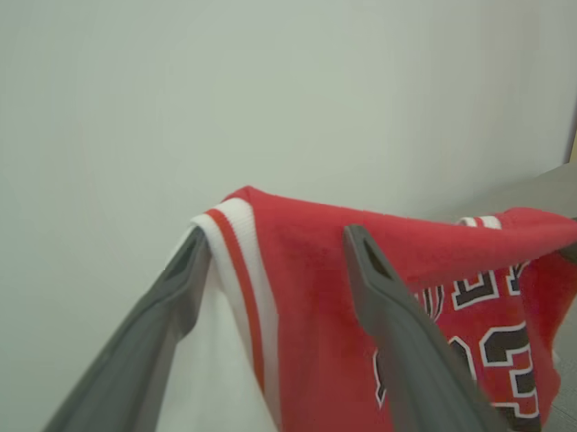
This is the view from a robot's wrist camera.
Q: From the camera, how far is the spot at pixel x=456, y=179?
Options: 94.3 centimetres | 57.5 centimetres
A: 94.3 centimetres
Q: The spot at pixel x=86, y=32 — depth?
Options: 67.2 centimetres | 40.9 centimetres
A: 40.9 centimetres
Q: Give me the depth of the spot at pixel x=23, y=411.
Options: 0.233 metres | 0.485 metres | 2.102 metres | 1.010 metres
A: 0.485 metres
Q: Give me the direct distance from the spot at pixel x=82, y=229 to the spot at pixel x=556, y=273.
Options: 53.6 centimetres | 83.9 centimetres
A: 53.6 centimetres
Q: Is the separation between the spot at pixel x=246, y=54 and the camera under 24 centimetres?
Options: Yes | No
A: No
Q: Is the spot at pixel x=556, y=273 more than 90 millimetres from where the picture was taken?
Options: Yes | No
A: Yes
